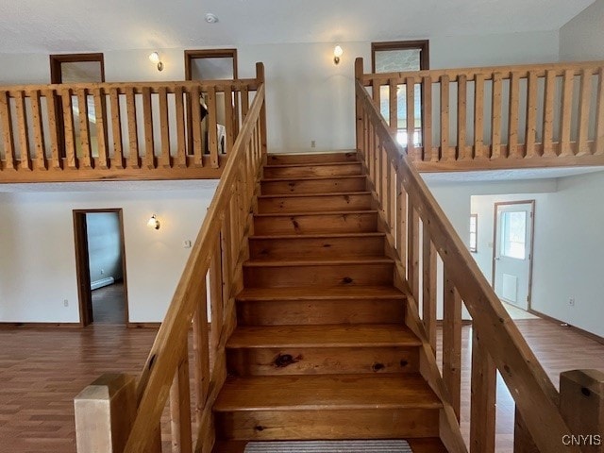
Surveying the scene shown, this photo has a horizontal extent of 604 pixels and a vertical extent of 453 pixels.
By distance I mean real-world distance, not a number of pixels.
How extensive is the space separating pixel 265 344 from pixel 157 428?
2.30 feet

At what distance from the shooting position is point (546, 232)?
4465mm

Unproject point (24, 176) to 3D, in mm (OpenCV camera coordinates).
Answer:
(-2998, -534, 3018)

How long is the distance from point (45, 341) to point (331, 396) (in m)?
4.78

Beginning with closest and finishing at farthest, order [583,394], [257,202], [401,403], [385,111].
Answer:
1. [583,394]
2. [401,403]
3. [257,202]
4. [385,111]

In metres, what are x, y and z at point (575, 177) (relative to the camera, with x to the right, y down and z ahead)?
(3.85, -0.68, 3.94)

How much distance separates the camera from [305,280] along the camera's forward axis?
203cm

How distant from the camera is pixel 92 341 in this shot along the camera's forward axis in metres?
4.04

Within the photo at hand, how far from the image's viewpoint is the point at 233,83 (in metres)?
3.02

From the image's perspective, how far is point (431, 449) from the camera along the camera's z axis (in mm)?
1277

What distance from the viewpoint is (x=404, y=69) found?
480 cm

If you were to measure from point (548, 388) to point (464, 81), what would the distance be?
9.52ft

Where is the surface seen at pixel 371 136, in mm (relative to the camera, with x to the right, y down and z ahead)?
(689, -895, 2777)

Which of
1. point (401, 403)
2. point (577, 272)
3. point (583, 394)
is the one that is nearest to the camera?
point (583, 394)

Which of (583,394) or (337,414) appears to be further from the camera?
(337,414)

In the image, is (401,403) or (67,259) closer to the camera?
(401,403)

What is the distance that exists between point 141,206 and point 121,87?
6.57ft

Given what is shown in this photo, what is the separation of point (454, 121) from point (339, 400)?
4369 mm

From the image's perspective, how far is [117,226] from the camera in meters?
8.62

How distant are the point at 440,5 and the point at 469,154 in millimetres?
2085

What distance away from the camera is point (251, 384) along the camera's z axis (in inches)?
58.2

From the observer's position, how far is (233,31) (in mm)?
3916

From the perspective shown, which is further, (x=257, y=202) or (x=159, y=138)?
(x=159, y=138)
